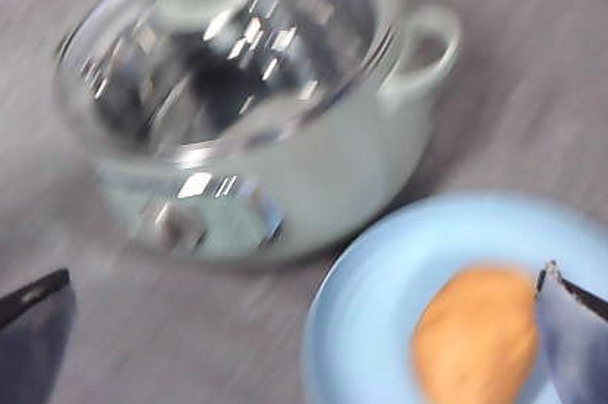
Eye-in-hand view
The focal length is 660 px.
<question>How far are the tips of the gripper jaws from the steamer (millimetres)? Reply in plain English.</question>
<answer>Around 419 mm, I'd say.</answer>
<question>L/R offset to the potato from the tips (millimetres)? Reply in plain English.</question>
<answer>That's 86 mm right.</answer>
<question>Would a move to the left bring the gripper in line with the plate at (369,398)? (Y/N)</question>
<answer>N</answer>
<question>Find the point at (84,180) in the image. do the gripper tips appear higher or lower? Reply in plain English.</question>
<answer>The gripper tips are lower in the image.</answer>
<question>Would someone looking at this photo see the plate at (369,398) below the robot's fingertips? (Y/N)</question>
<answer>Y.</answer>
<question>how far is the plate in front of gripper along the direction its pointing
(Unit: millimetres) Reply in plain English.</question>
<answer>192 mm in the pointing direction.</answer>
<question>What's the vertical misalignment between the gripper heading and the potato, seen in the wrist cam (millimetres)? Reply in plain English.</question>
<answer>Should be 137 mm down.</answer>
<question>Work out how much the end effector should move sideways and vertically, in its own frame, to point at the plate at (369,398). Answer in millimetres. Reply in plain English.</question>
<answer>Go 37 mm right and 196 mm down.</answer>
